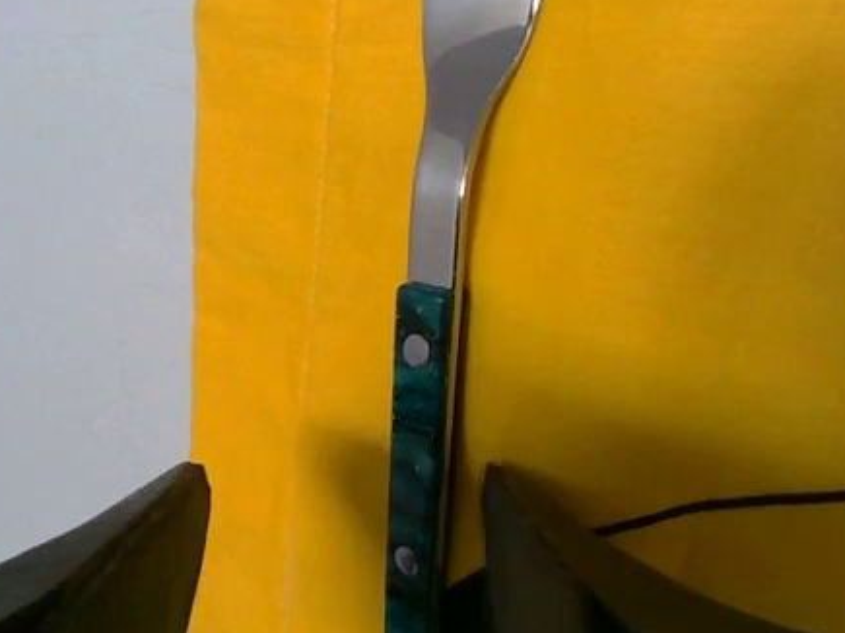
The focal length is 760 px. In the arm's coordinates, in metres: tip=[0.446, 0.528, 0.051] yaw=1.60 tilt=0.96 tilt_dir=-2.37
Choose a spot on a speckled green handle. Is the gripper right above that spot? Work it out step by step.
Speckled green handle: pixel (426, 410)
Going straight down, the gripper lands at: (383, 471)
Error right in the picture ≈ 0.011 m
Error up in the picture ≈ 0.016 m
Picture right, in the arm's axes = (cos(yaw), sin(yaw)) = (cos(1.60), sin(1.60)) = (-0.029, 1.000)
Picture up, in the arm's axes = (-sin(yaw), cos(yaw)) = (-1.000, -0.029)
Move = error right × picture right + error up × picture up = 0.011 × (-0.029, 1.000) + 0.016 × (-1.000, -0.029) = (-0.016, 0.011) m
New position = tip + move = (0.446, 0.528) + (-0.016, 0.011) = (0.430, 0.539) m
Length of the move = √((-0.016)² + 0.011²) = 0.019 m
Lined up (within 0.02 m)? 0.019 < 0.02, so yes
